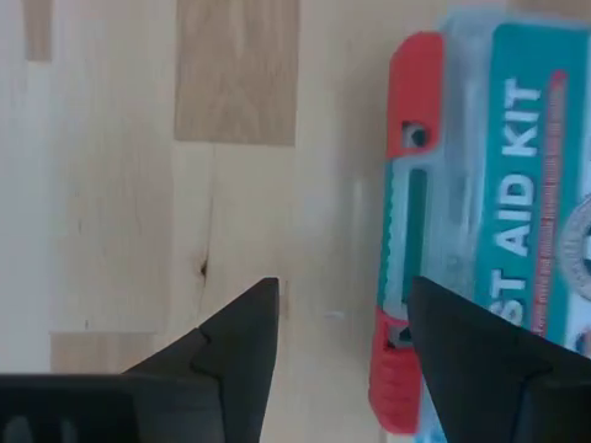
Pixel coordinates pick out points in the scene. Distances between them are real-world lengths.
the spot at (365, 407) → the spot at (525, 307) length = 3.3in.
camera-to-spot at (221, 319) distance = 3.1in.
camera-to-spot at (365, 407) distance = 6.7in.
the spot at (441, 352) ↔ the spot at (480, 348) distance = 0.6in.
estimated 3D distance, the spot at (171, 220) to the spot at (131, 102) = 1.9in.
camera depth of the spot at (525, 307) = 4.8in.
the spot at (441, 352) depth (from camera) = 3.3in.
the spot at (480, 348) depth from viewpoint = 2.7in.
